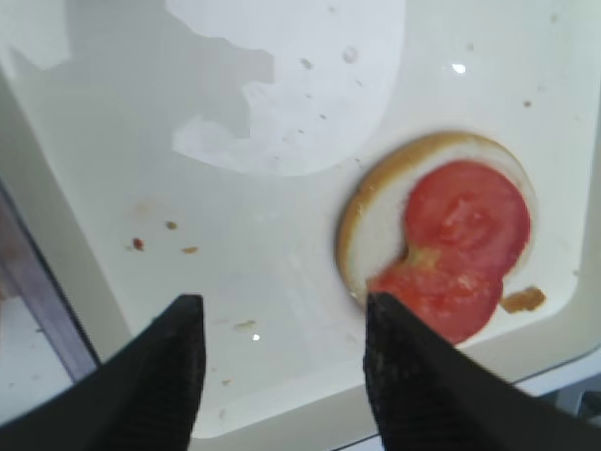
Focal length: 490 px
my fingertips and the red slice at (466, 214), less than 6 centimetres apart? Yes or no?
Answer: no
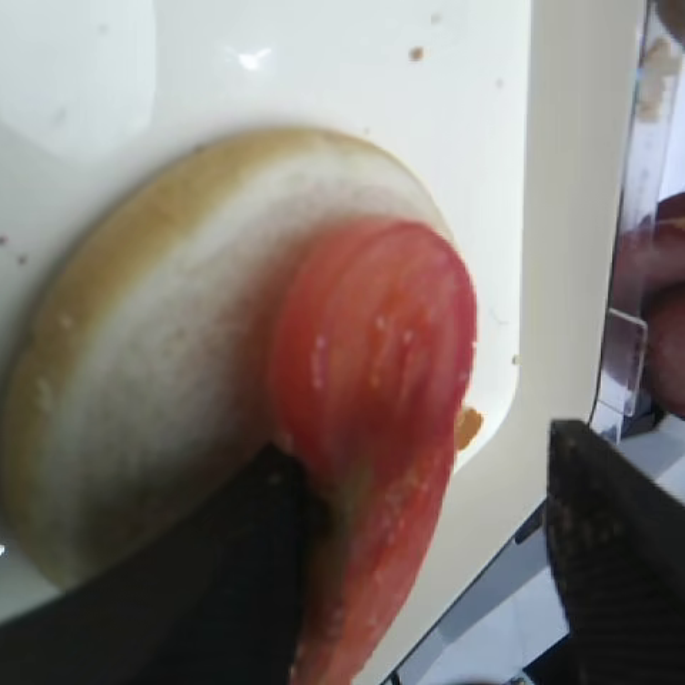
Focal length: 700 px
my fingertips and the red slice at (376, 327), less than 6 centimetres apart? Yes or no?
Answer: yes
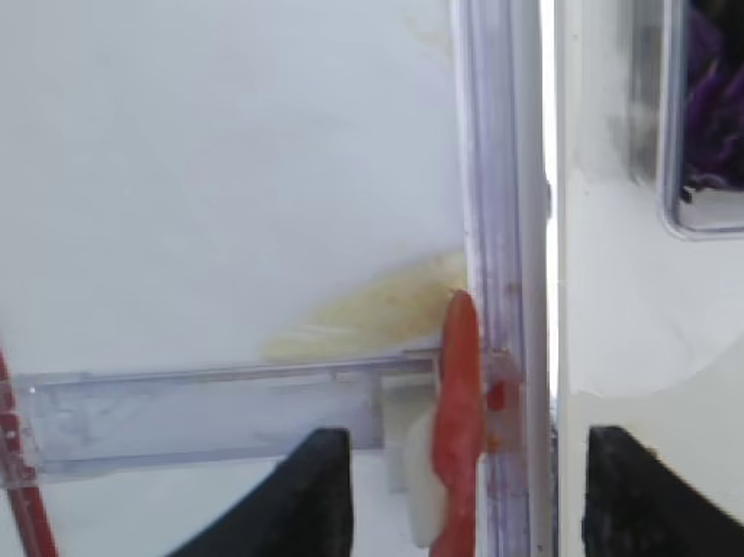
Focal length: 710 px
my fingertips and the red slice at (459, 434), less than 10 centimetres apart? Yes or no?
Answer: yes
